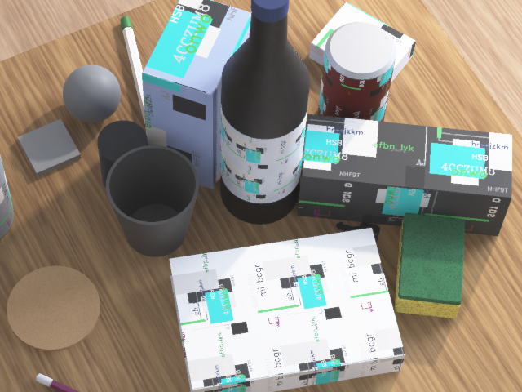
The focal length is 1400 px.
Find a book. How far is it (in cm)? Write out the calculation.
Location: (285, 314)
Edge pixels: (180, 331), (390, 299)
Size in the image = √((390 - 180)² + (331 - 299)²) = 212 px
Actual size ≈ 19.1 cm
Depth = focal length × actual size / size in the image = 1400 × 19.1 / 212 = 126.1 cm
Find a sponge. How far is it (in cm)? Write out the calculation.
Location: (430, 265)
Edge pixels: (427, 314), (434, 216)
Size in the image = √((434 - 427)² + (314 - 216)²) = 98 px
Actual size ≈ 9.3 cm
Depth = focal length × actual size / size in the image = 1400 × 9.3 / 98 = 132.9 cm
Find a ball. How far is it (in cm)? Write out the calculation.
Location: (91, 93)
Edge pixels: (91, 64), (91, 122)
Size in the image = 122 - 64 = 58 px
Actual size ≈ 5.6 cm
Depth = focal length × actual size / size in the image = 1400 × 5.6 / 58 = 135.2 cm
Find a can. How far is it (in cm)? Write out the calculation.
Location: (357, 72)
Edge pixels: (352, 118), (363, 22)
Size in the image = √((363 - 352)² + (118 - 22)²) = 97 px
Actual size ≈ 9.2 cm
Depth = focal length × actual size / size in the image = 1400 × 9.2 / 97 = 132.8 cm
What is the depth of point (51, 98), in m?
1.41
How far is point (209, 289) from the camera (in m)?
1.26
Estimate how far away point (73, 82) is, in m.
1.35
